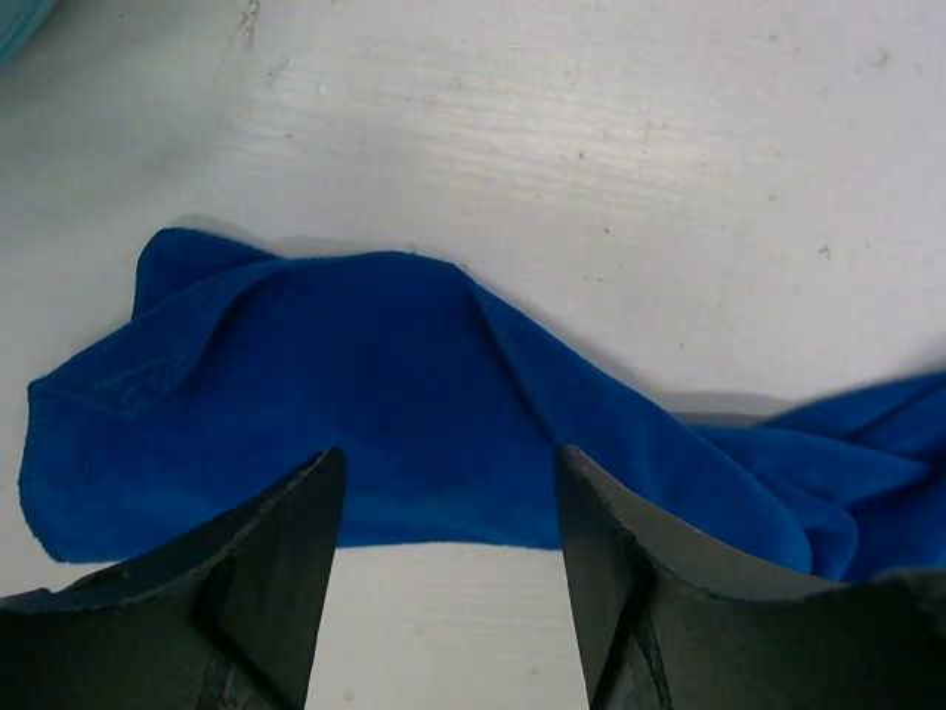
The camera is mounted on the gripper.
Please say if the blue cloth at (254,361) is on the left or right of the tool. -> Left, no doubt.
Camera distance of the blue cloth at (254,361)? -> The camera is 0.186 m from the blue cloth at (254,361).
